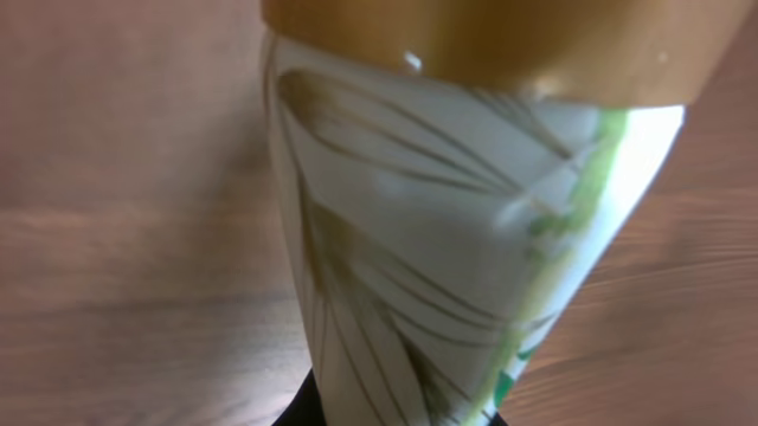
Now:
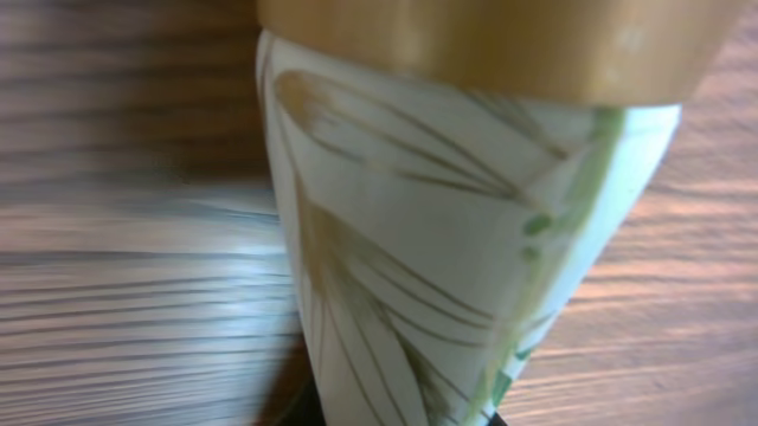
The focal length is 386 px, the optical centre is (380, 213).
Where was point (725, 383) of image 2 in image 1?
[594, 303]
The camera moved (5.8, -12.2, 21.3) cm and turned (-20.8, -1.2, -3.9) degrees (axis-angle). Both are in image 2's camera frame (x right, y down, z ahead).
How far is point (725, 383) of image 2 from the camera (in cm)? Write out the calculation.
Same point in image 1: (594, 303)
Lens distortion: small
Without the rotation = (594, 303) rotated by (20.8, 1.2, 3.9) degrees = (598, 176)
Disparity in y = 176 − 383 = -207 px
Pixels from centre = 176 − 213 = -37 px
Depth = (focal length × move down − pixels from centre × move ahead) / disparity = (386 × (-12.2) − (-37) × 21.3) / (-207) = (-4709.2 − (-788.1)) / (-207) = -3921.1 / (-207) = 18.9 cm
